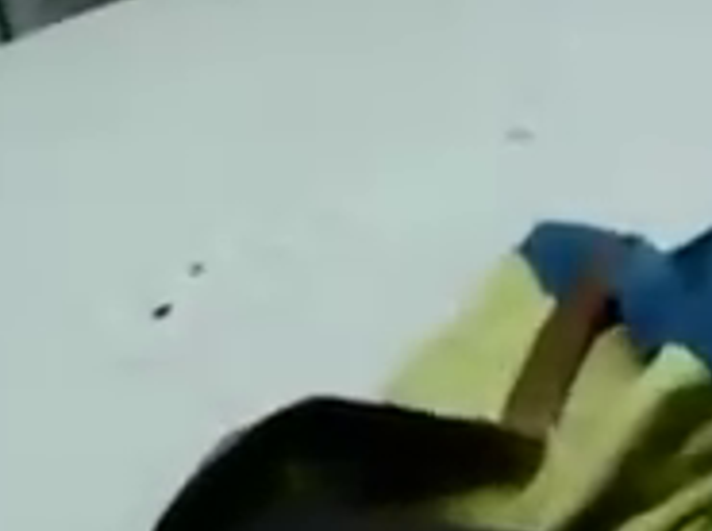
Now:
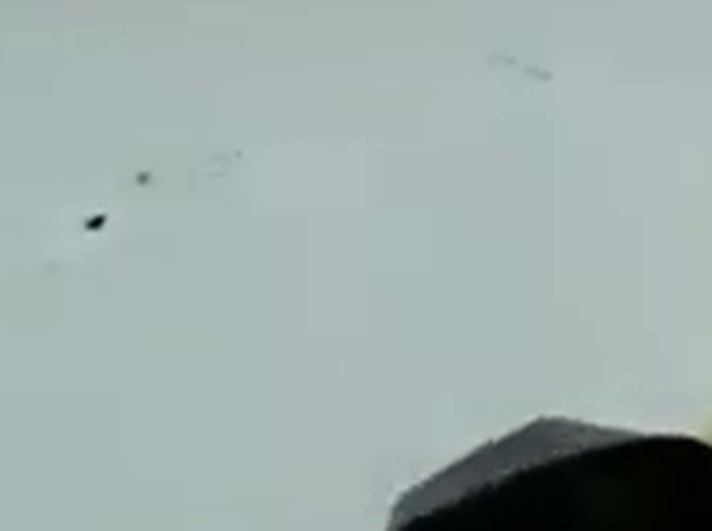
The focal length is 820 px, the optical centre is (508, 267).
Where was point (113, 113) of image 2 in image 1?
[148, 208]
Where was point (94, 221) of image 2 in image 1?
[160, 310]
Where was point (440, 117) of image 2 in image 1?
[448, 181]
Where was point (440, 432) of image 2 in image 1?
hidden
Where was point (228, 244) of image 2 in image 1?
[284, 315]
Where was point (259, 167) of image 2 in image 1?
[296, 244]
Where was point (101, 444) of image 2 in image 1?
hidden
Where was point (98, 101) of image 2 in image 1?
[130, 199]
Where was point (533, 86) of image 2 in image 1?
[525, 143]
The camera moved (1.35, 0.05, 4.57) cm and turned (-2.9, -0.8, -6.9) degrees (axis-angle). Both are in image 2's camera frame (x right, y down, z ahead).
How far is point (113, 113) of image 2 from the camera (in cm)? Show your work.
Same point in image 1: (148, 208)
Lens distortion: too large to triangulate
Depth by eye ≈ 37.1 cm
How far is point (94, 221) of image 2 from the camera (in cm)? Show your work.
Same point in image 1: (160, 310)
Lens distortion: too large to triangulate
Depth by eye ≈ 30.0 cm
